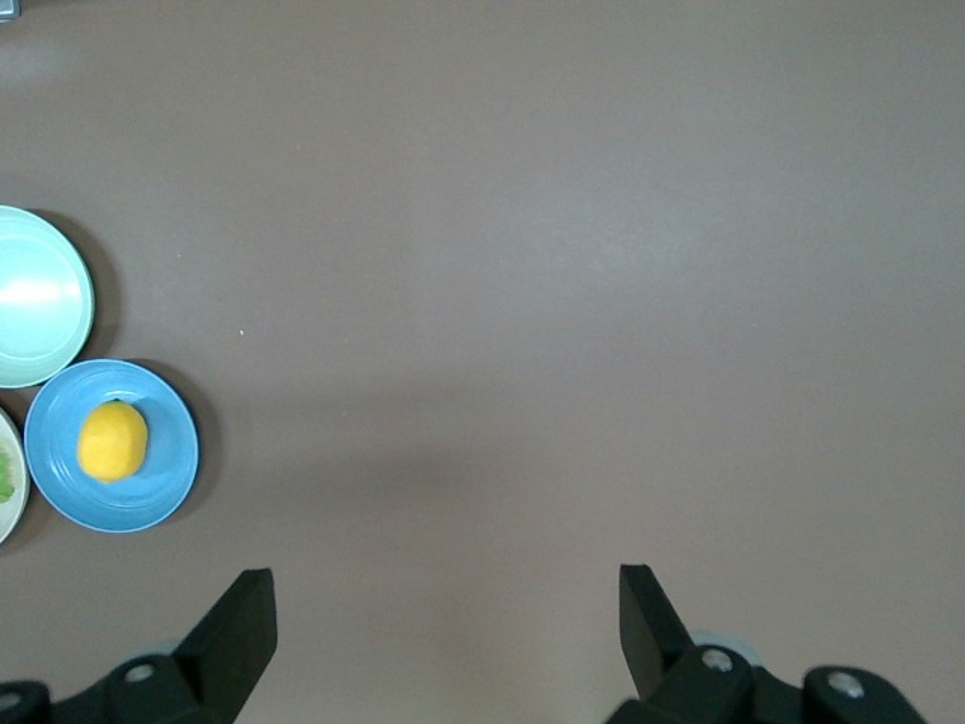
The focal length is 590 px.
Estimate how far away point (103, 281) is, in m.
0.648
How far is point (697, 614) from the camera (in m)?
0.661
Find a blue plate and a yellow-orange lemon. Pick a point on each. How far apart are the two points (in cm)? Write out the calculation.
Blue plate: pixel (171, 453), depth ~ 65.9 cm
Yellow-orange lemon: pixel (110, 439), depth ~ 60.8 cm
Difference across the image ~ 4.3 cm
Depth difference = 65.9 - 60.8 = 5.1 cm
Straight-line distance = sqrt(difference across the image**2 + depth difference**2) = sqrt(4.3**2 + 5.1**2) = 6.7 cm
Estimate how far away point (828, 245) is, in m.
0.606
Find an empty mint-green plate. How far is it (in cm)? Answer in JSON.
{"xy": [38, 296], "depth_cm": 64.7}
